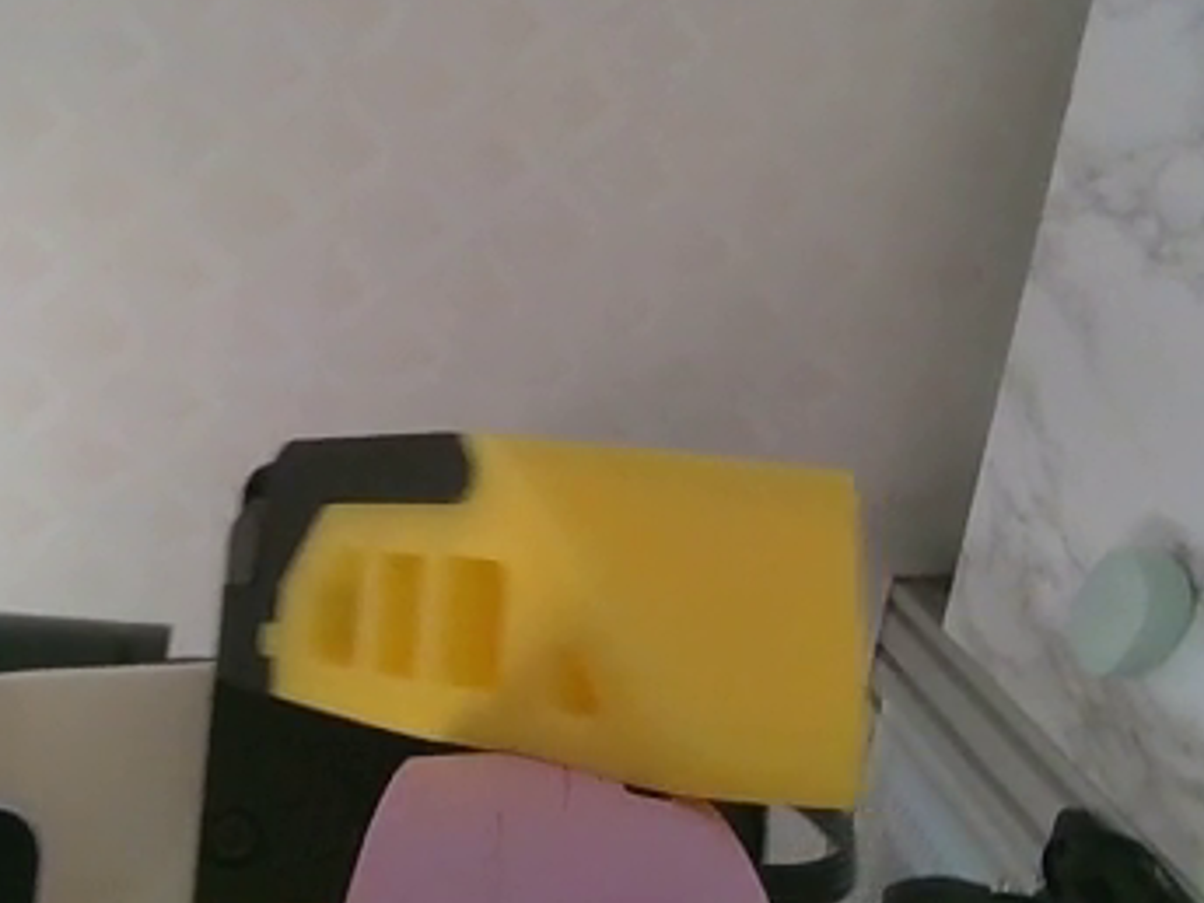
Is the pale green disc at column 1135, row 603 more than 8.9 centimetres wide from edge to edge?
No.
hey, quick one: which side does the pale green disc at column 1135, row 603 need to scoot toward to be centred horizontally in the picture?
Left.
